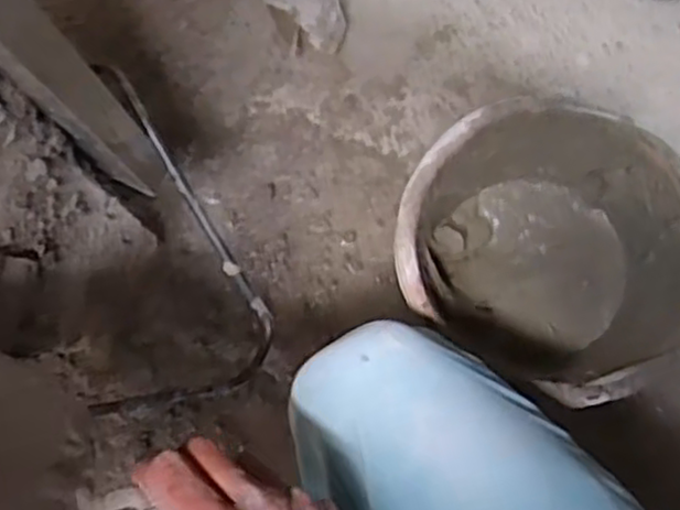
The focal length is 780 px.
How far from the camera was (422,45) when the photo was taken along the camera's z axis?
76.5 cm

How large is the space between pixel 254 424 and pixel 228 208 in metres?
0.195

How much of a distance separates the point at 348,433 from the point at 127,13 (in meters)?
0.522

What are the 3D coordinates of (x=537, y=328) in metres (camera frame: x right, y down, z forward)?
(0.172, 0.063, 0.674)

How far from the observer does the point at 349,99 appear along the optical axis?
0.763 m

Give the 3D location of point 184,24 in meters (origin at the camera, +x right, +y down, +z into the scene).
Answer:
(-0.155, -0.233, 0.783)

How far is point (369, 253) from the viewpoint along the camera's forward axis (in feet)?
2.411

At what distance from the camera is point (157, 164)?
0.546m

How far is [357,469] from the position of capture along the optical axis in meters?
0.462

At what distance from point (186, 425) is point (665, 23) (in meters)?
0.605

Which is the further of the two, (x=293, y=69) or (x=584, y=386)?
(x=293, y=69)

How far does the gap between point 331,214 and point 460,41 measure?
0.726ft

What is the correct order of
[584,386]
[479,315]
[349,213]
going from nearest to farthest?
[584,386] < [479,315] < [349,213]

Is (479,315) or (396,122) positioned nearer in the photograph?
(479,315)

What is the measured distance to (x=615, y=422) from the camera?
684 millimetres

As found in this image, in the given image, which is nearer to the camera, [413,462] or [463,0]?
[413,462]

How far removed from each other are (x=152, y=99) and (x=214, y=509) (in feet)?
1.673

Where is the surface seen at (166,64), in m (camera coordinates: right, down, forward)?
(-0.170, -0.190, 0.777)

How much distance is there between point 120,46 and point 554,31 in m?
0.442

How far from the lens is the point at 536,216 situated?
2.268 feet

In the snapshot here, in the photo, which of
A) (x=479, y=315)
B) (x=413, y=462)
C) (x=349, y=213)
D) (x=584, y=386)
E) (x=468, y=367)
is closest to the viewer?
(x=413, y=462)

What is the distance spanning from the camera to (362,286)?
0.733 meters

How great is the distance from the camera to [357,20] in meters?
0.769
